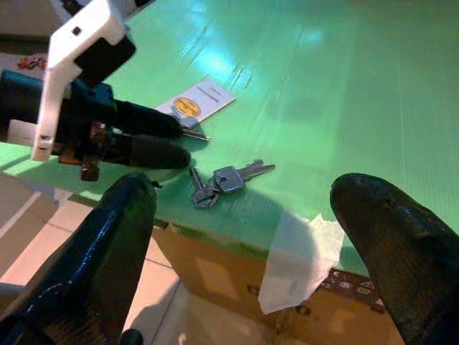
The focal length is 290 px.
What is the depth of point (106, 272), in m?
0.062
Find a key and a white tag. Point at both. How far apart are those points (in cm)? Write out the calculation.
Key: at (230, 179), depth ≈ 22.7 cm
White tag: at (206, 97), depth ≈ 30.7 cm
Gap in the image plane ≈ 8.9 cm
Depth gap = 30.7 - 22.7 = 8.0 cm
Straight-line distance = √(gap in the image plane² + depth gap²) = √(8.9² + 8.0²) = 12.0 cm
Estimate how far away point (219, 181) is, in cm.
22.5
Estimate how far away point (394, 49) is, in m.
0.331
